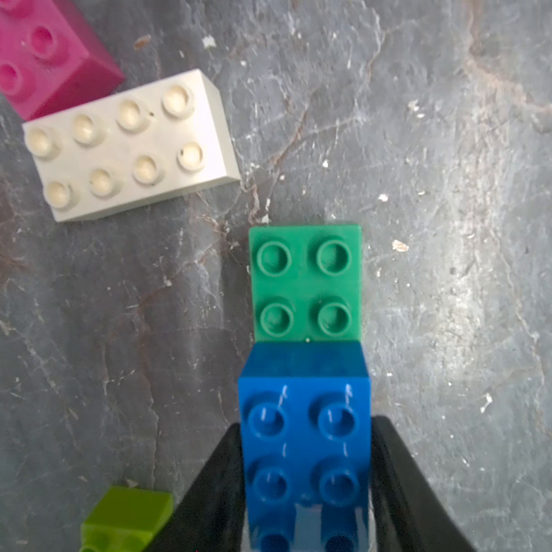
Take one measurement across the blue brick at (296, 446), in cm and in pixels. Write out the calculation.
Physical span: about 3.2 cm
Edge pixels: (243, 446), (370, 446)
Span in the image = 370 - 243 = 127 px
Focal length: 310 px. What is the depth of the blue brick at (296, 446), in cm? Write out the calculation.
Depth = focal length * physical span / span in the image = 310 * 3.2 / 127 = 7.8 cm
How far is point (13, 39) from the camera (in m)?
0.10
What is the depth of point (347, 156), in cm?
11.7
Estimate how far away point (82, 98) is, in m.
0.11
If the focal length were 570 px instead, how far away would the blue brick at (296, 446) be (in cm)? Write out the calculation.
Depth = focal length * physical span / span in the image = 570 * 3.2 / 127 = 14.4 cm
